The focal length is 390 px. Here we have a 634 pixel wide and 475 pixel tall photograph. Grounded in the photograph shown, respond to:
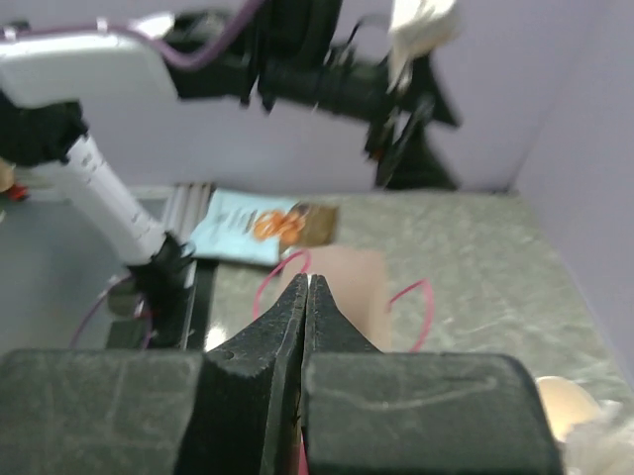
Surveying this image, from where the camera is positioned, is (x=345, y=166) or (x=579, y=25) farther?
(x=345, y=166)

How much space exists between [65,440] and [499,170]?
3.342ft

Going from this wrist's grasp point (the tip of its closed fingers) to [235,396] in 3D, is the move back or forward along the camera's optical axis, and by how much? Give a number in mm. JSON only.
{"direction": "back", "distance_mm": 105}

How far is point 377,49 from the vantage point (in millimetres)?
686

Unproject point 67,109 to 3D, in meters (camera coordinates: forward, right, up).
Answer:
(0.445, -0.296, 0.146)

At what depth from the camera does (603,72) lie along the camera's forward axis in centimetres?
67.9

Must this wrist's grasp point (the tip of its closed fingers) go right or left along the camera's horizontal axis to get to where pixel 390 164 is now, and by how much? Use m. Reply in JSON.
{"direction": "right", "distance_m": 0.064}

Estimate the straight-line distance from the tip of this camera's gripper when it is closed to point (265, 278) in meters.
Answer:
0.62

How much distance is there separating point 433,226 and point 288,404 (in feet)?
2.80

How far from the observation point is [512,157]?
90.4 cm

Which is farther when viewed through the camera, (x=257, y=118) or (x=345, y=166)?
(x=345, y=166)

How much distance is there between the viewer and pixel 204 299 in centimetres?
72.1

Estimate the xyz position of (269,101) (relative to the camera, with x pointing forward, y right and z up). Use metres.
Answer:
(0.365, -0.051, 0.126)

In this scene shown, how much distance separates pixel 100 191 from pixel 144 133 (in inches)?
13.50

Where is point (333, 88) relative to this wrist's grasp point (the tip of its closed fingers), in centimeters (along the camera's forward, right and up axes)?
(19.1, 1.3, 14.7)

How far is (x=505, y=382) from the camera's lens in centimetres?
3.2

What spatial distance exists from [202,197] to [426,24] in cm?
71.0

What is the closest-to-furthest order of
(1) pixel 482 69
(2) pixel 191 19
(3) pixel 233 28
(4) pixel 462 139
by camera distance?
(3) pixel 233 28, (2) pixel 191 19, (1) pixel 482 69, (4) pixel 462 139

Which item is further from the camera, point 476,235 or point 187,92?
point 476,235

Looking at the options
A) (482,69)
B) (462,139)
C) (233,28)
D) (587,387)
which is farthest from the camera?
(462,139)

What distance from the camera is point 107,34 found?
34.5 centimetres

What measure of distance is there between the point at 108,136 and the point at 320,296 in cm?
83.8

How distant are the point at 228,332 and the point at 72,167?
35.8cm

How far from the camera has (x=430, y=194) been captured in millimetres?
930

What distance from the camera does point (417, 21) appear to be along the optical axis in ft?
0.89

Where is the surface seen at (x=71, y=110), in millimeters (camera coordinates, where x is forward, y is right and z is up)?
(451, -296, 147)

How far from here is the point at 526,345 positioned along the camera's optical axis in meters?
0.69
